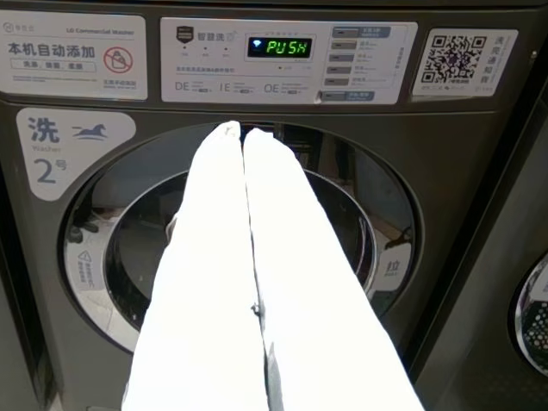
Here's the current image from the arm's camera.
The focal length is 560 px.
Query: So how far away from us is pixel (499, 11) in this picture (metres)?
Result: 0.647 metres
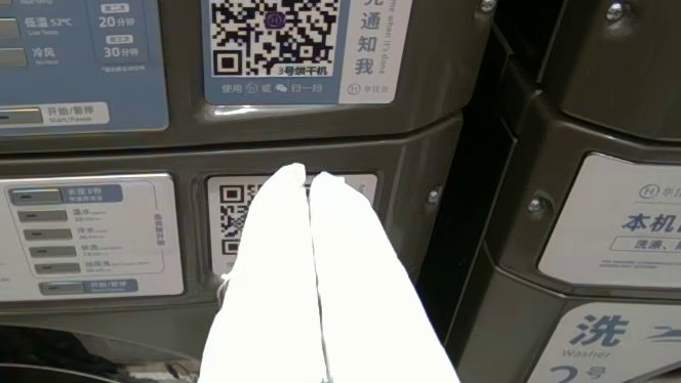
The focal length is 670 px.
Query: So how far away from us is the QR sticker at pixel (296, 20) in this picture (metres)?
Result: 0.327 metres
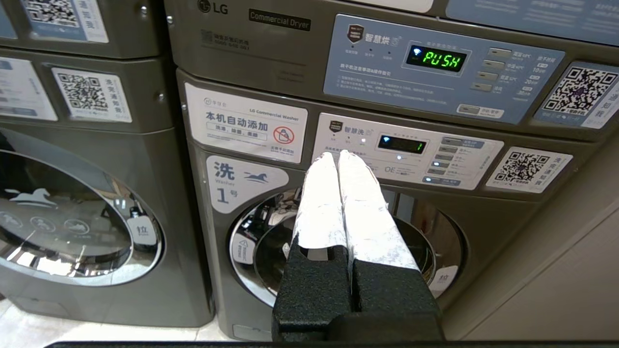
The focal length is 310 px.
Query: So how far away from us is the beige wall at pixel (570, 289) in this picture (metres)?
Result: 0.712 metres
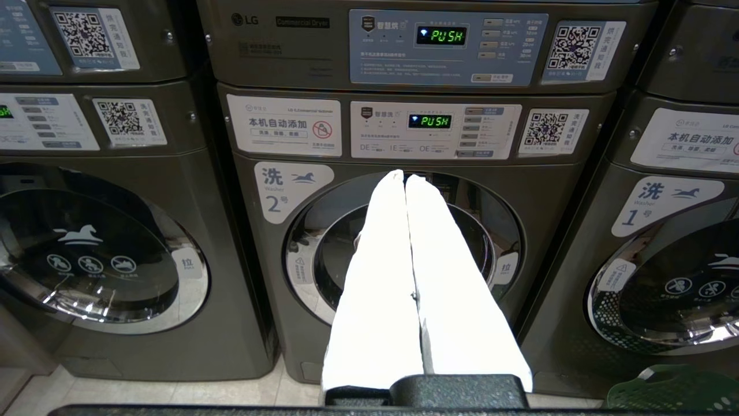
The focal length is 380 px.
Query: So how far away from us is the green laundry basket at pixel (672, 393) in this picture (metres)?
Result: 1.028 metres
